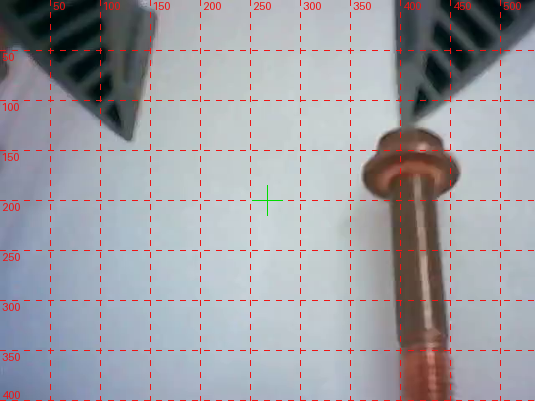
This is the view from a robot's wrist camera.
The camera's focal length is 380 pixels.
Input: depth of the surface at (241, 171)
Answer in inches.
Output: In this image, the depth of the surface at (241, 171) is roughly 7.6 inches.
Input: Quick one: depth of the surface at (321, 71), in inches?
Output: The distance from the camera to the surface at (321, 71) comes out to 6.8 inches.
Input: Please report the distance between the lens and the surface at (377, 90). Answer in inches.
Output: By my estimate, the surface at (377, 90) is 6.9 inches from the camera.
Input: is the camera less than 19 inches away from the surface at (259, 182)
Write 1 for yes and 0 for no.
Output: 1
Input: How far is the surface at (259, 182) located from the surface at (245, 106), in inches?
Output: The surface at (259, 182) and the surface at (245, 106) are 1.6 inches apart.
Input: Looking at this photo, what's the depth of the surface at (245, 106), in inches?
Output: The scene depth at the surface at (245, 106) is 7.0 inches.
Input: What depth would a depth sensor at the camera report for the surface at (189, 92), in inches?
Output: The distance from the camera to the surface at (189, 92) comes out to 6.9 inches.
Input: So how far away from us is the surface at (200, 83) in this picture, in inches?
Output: The surface at (200, 83) has a depth from the camera of 6.8 inches.
